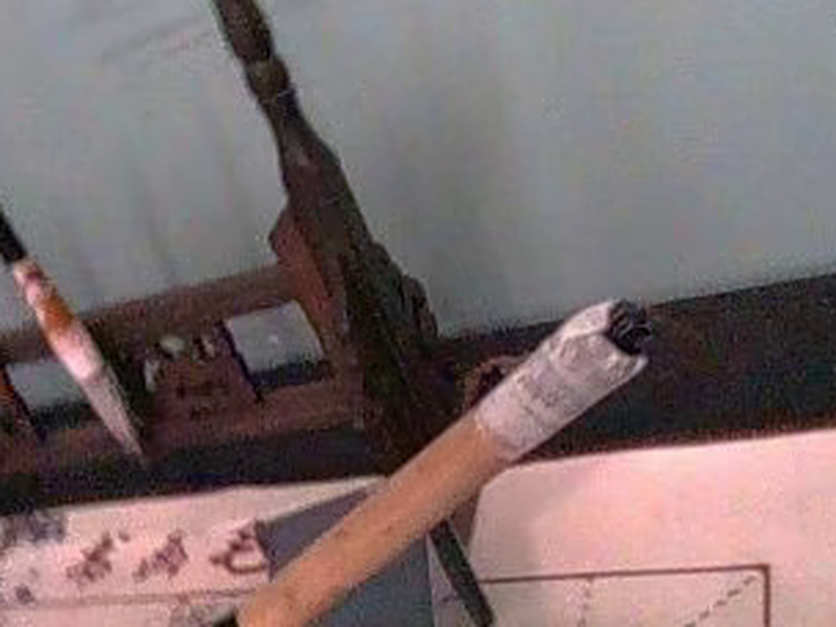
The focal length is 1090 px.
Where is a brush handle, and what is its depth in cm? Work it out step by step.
Pixel: (394, 510)
Edges: (422, 449), (466, 505)
Span in the image = √((466 − 422)² + (505 − 449)²) = 71 px
Real span ≈ 1.4 cm
Distance from the camera = focal length × real span ÷ span in the image = 1090 × 1.4 ÷ 71 = 21.5 cm
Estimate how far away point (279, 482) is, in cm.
42.5
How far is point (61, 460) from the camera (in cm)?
40.0
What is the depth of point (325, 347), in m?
0.333
